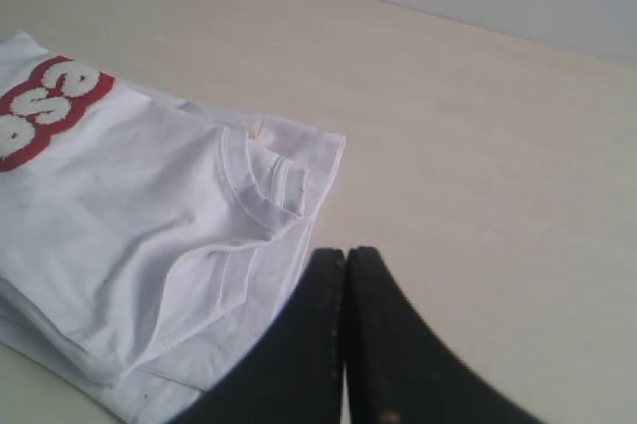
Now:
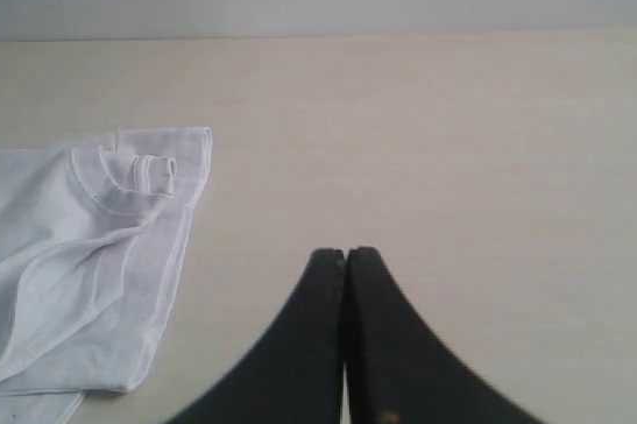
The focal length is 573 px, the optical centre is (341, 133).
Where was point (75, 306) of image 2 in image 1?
[204, 303]
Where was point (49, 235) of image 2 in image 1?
[192, 220]
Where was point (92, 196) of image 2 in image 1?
[232, 187]
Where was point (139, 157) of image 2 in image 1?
[279, 160]
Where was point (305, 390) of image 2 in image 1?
on the gripper
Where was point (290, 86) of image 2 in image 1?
[427, 90]
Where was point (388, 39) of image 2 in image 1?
[539, 54]
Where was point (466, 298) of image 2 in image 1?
[542, 412]
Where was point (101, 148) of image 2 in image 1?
[247, 136]
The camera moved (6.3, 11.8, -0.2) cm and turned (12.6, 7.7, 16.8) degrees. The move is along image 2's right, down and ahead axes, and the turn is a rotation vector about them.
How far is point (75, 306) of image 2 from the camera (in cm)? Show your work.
Match in image 1: (204, 303)
Lens distortion: small
Without the rotation = (204, 303) rotated by (-12.6, -7.7, -16.8) degrees = (185, 512)
Shift in y = 512 - 306 = 206 px
Pixels from centre = 512 - 133 = 379 px
Depth = (focal length * move down - pixels from centre * move ahead) / shift = (573 * 11.8 - 379 * (-0.2)) / 206 = (6761.4 - (-75.8)) / 206 = 6837.2 / 206 = 33.2 cm
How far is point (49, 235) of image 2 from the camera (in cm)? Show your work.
Match in image 1: (192, 220)
Lens distortion: small
Without the rotation = (192, 220) rotated by (-12.6, -7.7, -16.8) degrees = (149, 419)
Shift in y = 419 - 235 = 184 px
Pixels from centre = 419 - 133 = 286 px
Depth = (focal length * move down - pixels from centre * move ahead) / shift = (573 * 11.8 - 286 * (-0.2)) / 184 = (6761.4 - (-57.2)) / 184 = 6818.6 / 184 = 37.1 cm
